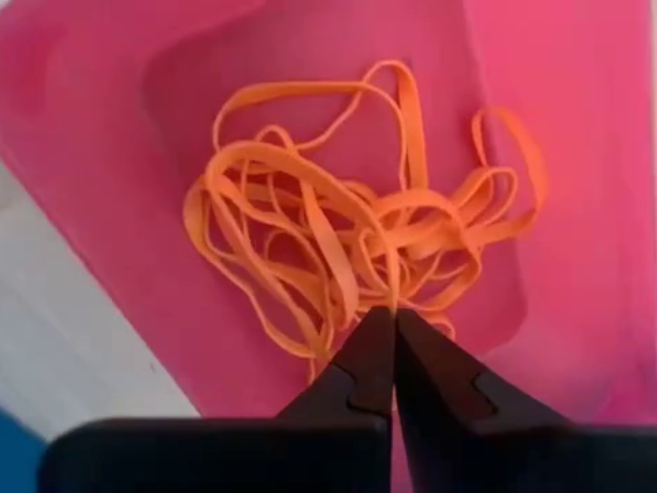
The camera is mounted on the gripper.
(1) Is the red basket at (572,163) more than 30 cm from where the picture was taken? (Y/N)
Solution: N.
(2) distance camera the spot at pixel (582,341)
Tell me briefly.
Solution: Roughly 20.8 cm from the viewpoint.
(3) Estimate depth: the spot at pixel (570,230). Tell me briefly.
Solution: 18.3 cm, roughly.
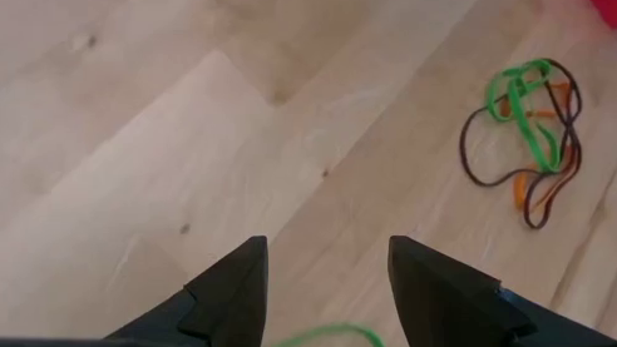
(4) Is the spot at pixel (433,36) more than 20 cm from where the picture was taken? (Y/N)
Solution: Y.
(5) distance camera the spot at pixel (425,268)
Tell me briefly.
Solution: Roughly 8.5 cm from the viewpoint.
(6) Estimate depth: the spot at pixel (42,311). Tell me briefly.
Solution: 16.7 cm, roughly.
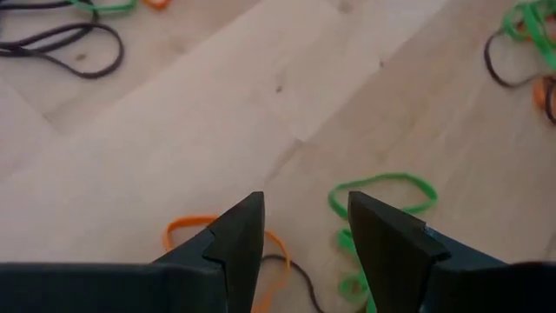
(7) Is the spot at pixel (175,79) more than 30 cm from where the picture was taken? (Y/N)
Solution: N.
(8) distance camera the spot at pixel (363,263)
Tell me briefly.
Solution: Roughly 9.3 cm from the viewpoint.
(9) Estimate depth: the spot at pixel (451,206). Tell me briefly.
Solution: 19.9 cm, roughly.
